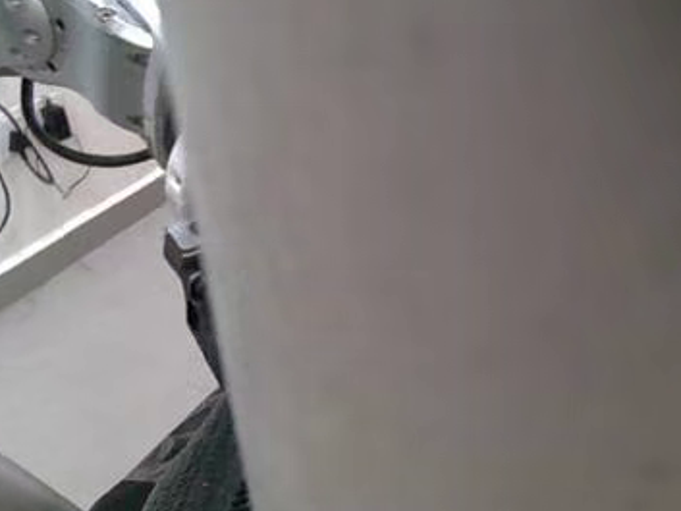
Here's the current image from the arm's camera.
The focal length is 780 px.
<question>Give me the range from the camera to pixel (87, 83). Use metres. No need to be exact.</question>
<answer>0.30 metres.</answer>
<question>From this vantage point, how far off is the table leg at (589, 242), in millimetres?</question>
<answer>46 millimetres.</answer>
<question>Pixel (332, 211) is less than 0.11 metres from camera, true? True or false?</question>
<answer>True.</answer>
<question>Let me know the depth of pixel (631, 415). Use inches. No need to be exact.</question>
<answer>2 inches.</answer>
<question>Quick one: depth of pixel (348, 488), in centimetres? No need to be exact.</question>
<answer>6 centimetres.</answer>
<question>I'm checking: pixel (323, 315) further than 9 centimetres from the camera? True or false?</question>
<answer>False.</answer>
